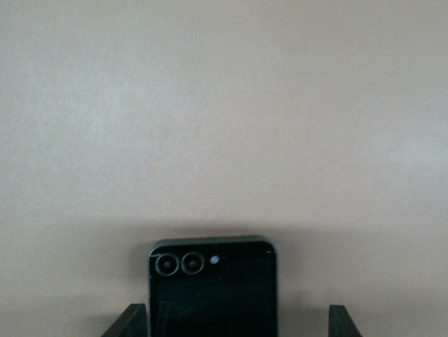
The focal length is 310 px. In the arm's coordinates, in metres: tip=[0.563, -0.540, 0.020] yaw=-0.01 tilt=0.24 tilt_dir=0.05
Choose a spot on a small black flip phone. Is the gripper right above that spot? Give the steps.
Small black flip phone: at (214, 311)
Going straight down, the gripper lands at: (238, 312)
Error right in the picture ≈ -0.013 m
Error up in the picture ≈ 0.008 m
Picture right, in the arm's axes = (cos(yaw), sin(yaw)) = (cos(-0.01), sin(-0.01)) = (1.000, -0.010)
Picture up, in the arm's axes = (-sin(yaw), cos(yaw)) = (0.010, 1.000)
Move = error right × picture right + error up × picture up = -0.013 × (1.000, -0.010) + 0.008 × (0.010, 1.000) = (-0.013, 0.008) m
New position = tip + move = (0.563, -0.540) + (-0.013, 0.008) = (0.550, -0.532) m
Distance to move = √((-0.013)² + 0.008²) = 0.015 m
Lined up (within 0.02 m)? 0.015 < 0.02, so yes
